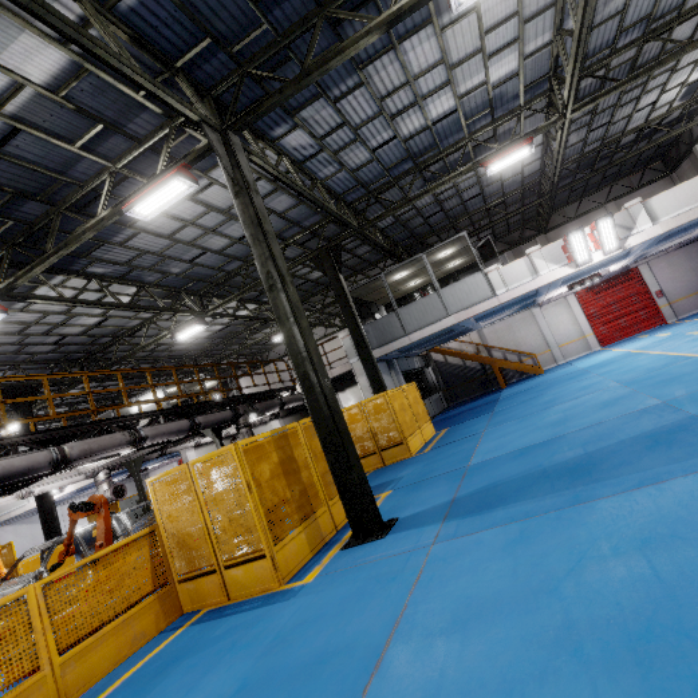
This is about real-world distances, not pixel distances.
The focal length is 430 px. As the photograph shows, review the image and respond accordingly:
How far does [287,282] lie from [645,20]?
42.8 feet

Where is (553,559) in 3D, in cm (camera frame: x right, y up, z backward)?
(198, -201, -417)

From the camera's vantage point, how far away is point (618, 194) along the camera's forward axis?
994 inches

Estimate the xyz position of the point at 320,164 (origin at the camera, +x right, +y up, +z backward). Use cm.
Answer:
(-82, 560, -1263)

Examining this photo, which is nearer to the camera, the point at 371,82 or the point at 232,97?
the point at 232,97

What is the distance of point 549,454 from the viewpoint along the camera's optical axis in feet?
25.3

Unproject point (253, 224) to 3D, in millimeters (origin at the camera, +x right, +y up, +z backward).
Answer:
(-1779, 2385, -8065)

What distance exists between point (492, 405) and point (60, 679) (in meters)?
17.0

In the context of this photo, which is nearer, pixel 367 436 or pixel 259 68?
pixel 259 68

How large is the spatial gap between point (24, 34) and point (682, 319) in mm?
29201

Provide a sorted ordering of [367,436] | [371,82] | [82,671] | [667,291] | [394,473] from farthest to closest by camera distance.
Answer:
1. [667,291]
2. [367,436]
3. [394,473]
4. [371,82]
5. [82,671]

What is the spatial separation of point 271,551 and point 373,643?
3096 millimetres

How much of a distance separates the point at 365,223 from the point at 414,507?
417 inches

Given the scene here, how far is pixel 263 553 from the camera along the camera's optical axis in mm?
6839

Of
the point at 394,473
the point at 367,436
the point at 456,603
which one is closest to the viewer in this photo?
the point at 456,603

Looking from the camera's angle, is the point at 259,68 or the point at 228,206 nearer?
the point at 259,68

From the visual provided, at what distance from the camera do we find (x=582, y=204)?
26025 millimetres

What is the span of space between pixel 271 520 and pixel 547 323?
24639 mm

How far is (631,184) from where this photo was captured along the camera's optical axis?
2496 centimetres

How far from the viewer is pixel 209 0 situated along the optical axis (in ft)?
22.8

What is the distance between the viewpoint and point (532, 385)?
2087cm

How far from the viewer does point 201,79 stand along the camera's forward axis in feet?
27.5

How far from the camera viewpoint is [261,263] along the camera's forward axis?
800cm
